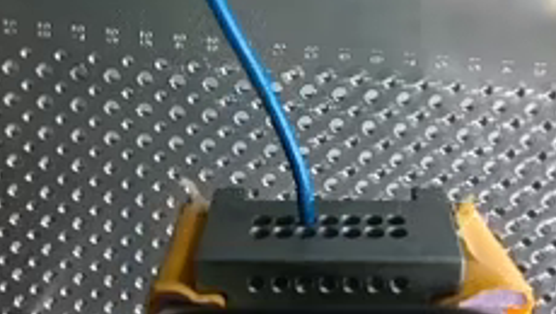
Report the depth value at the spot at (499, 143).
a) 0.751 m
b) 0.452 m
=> b
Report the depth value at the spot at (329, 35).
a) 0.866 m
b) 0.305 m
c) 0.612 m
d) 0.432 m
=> d
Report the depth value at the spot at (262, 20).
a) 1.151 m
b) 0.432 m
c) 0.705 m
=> b
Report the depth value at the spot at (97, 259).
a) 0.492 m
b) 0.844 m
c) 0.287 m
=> a
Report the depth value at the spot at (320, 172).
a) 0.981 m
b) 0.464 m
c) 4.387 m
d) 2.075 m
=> b
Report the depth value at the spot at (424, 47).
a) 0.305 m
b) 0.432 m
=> b
